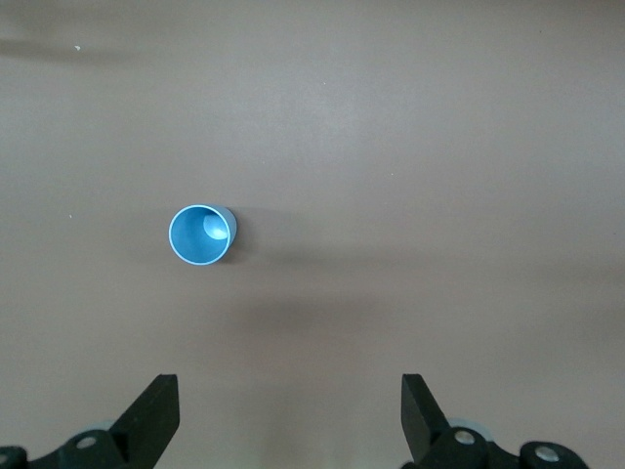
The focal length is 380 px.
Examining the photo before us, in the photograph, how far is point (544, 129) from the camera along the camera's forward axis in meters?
0.56

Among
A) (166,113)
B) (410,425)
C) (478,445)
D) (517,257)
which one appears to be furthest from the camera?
(517,257)

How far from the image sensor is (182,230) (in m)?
0.52

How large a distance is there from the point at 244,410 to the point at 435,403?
1.976ft

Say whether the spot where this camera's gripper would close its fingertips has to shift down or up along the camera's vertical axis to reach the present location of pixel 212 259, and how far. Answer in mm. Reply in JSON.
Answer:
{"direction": "up", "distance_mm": 34}

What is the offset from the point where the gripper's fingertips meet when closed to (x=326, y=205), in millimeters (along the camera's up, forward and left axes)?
(113, 414, -27)

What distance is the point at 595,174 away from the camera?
57.2 cm

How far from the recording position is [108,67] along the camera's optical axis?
0.53 metres

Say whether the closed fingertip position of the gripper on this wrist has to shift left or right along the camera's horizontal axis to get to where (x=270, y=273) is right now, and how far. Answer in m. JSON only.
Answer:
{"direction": "left", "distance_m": 0.060}

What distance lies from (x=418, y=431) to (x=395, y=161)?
0.48 m

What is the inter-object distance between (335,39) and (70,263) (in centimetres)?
52.7

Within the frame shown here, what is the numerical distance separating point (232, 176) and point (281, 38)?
20.6 centimetres

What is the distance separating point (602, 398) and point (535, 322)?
19.4 centimetres

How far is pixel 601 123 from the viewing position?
55.6cm

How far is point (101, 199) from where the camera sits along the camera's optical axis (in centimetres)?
57.3

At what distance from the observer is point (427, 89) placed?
54.4cm

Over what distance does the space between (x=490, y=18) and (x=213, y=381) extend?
2.301ft

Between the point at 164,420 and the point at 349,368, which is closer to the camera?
the point at 164,420

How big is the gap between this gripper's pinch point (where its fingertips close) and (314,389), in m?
0.52

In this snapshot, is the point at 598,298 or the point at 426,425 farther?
the point at 598,298

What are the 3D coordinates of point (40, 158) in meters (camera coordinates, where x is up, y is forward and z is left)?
(0.119, 0.559, 0.410)

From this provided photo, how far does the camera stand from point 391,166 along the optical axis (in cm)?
56.7

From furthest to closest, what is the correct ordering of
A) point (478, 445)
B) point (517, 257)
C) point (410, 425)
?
point (517, 257)
point (410, 425)
point (478, 445)

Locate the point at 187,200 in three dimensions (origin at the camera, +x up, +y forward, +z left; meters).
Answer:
(0.058, 0.575, 0.196)

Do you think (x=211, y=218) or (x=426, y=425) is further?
(x=211, y=218)

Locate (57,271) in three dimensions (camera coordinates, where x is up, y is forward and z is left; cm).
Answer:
(-5.1, 59.6, 41.1)

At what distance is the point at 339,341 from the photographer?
62.5 cm
